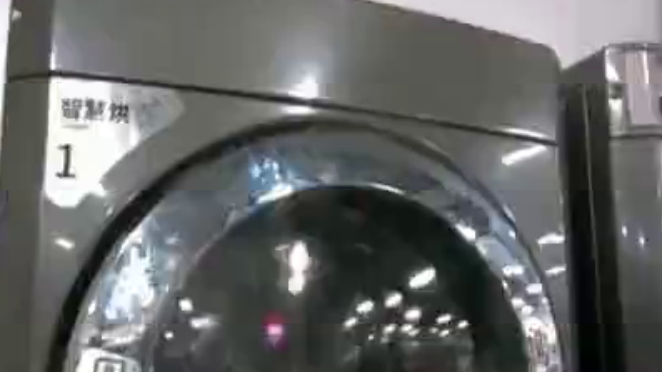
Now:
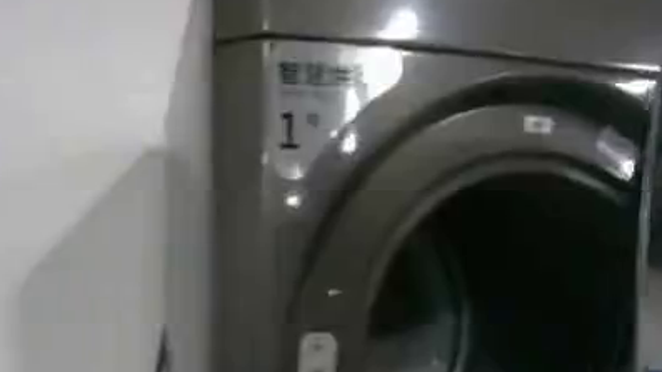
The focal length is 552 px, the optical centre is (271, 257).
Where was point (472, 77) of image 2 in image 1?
[255, 117]
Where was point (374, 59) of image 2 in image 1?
[155, 98]
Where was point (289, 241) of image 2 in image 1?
[61, 264]
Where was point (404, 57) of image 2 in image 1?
[186, 97]
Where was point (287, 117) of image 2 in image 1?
[65, 149]
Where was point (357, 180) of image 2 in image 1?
[139, 210]
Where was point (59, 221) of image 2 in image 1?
out of view
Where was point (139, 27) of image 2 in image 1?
hidden
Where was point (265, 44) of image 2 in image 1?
[50, 81]
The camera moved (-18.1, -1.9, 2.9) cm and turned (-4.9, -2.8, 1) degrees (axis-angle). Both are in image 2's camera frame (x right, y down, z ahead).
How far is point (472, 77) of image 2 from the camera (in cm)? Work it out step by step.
In image 1: (255, 117)
Lens distortion: small
With the camera's turn undone = (255, 117) rotated by (4.9, 2.8, -1) degrees = (279, 66)
Disparity in x = 279 − 472 = -193 px
Pixels from centre = 279 − 271 = 8 px
Depth = (focal length × move right − pixels from centre × move ahead) ÷ disparity = (552 × (-18.1) − 8 × 2.9) ÷ (-193) = (-9991.2 − 23.2) ÷ (-193) = -10014.4 ÷ (-193) = 51.9 cm
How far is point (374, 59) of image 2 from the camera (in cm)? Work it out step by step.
In image 1: (155, 98)
Lens distortion: small
With the camera's turn undone = (155, 98) rotated by (4.9, 2.8, -1) degrees = (177, 49)
Disparity in x = 177 − 374 = -197 px
Pixels from centre = 177 − 271 = -94 px
Depth = (focal length × move right − pixels from centre × move ahead) ÷ disparity = (552 × (-18.1) − (-94) × 2.9) ÷ (-197) = (-9991.2 − (-272.6)) ÷ (-197) = -9718.6 ÷ (-197) = 49.3 cm
